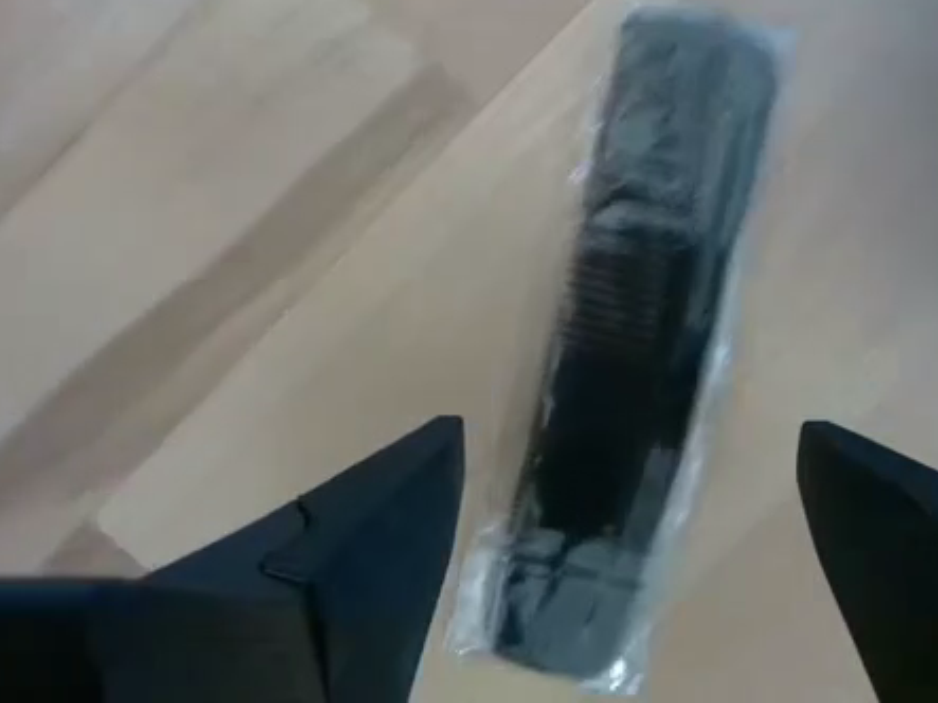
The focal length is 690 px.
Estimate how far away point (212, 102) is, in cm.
12.1
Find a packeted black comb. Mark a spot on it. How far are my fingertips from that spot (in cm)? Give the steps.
Where the fingertips would meet: pixel (628, 448), depth ≈ 11.0 cm
Packeted black comb: pixel (693, 81), depth ≈ 12.8 cm
Forward = object depth - fingertip depth = 12.8 - 11.0 = 1.8 cm
Right of the fingertips ≈ 1.4 cm
Down from the fingertips ≈ -6.5 cm
Distance = sqrt(forward^2 + right^2 + down^2) = sqrt(1.8^2 + 1.4^2 + (-6.5)^2) = 6.9 cm
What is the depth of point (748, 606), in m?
0.14
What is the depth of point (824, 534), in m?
0.10
